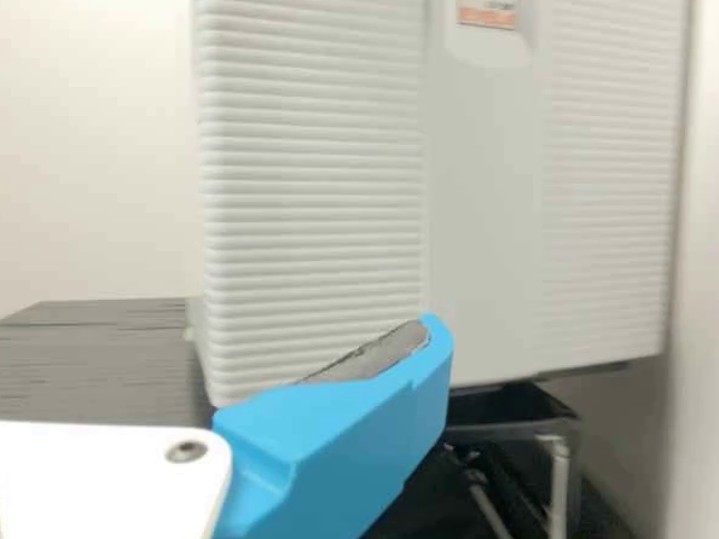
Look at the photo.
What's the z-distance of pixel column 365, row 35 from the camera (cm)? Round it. About 29cm.
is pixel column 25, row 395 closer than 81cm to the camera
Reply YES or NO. YES.
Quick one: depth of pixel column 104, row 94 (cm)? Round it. About 101cm.
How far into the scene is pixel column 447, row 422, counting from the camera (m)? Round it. About 0.39m.
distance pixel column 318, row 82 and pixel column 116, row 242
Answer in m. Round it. About 0.88m.
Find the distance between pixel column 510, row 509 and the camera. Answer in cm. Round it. About 51cm.
